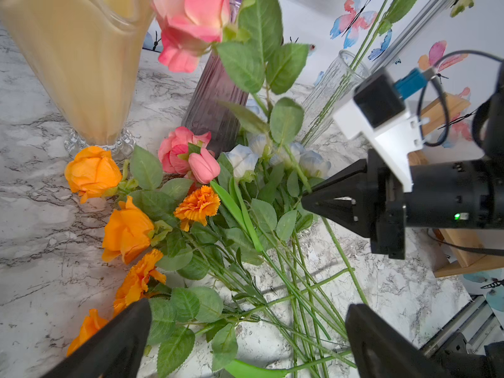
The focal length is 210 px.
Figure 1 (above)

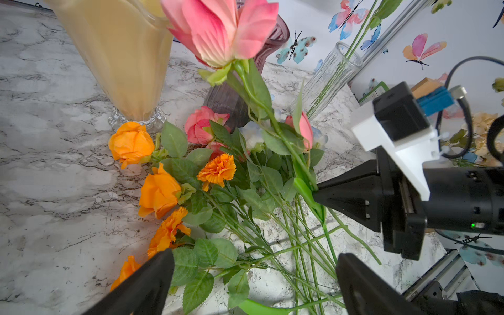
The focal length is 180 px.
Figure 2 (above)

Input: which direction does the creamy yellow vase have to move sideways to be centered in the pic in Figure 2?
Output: Right.
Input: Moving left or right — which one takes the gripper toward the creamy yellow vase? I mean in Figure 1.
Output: Left.
